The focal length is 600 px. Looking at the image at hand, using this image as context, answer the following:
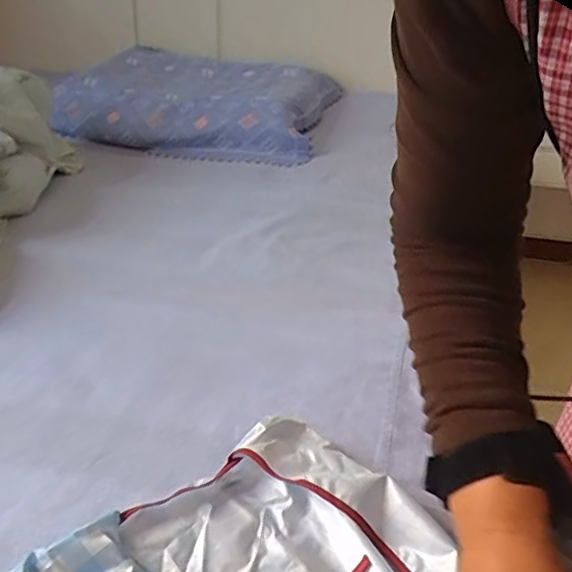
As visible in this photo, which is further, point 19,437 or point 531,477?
point 19,437

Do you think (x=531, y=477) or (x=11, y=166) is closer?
(x=531, y=477)

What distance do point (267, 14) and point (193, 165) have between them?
1.988 ft

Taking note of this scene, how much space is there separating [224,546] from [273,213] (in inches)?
28.86

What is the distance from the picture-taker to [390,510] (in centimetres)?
55.3

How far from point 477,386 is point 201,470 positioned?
354 millimetres

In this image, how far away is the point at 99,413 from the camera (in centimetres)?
69.6

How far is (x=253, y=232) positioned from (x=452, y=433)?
770mm

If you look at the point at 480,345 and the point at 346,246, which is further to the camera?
the point at 346,246

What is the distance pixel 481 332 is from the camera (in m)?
0.39

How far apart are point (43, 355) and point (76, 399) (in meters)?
0.11

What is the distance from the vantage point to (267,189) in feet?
4.22

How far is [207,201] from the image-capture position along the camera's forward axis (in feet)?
4.02

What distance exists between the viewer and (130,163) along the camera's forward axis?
55.37 inches

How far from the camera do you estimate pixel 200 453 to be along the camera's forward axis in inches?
25.42

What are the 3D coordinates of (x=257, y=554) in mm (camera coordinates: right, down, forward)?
(-26, 242, 538)

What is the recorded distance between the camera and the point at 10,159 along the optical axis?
1.12m

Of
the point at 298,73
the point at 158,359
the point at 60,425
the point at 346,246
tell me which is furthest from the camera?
the point at 298,73

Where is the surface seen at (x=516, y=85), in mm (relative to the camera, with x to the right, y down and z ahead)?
(113, -99, 294)

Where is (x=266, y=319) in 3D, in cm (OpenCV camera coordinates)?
(-2.8, 4.8, 85.5)

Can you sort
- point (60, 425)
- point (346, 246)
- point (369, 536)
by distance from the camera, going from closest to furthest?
1. point (369, 536)
2. point (60, 425)
3. point (346, 246)

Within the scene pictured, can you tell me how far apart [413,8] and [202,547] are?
469mm

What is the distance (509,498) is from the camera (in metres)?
0.33
